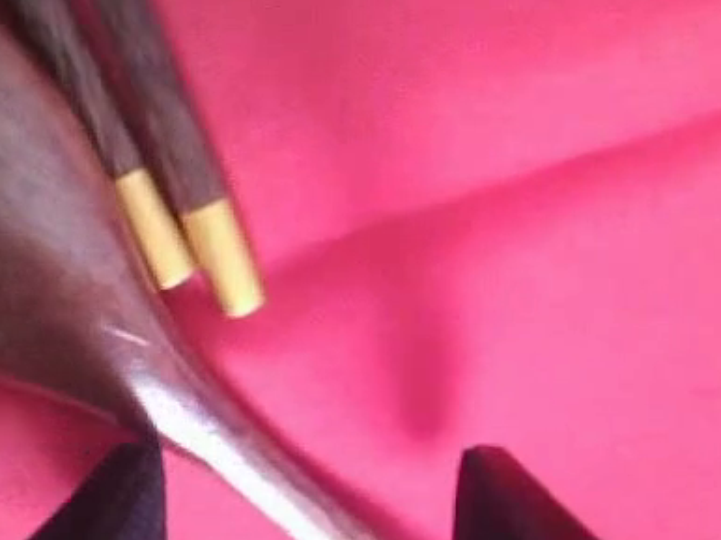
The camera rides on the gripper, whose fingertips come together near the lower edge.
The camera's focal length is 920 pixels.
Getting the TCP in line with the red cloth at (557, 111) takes 34 mm right and 47 mm up.
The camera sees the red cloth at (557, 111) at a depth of 130 mm.
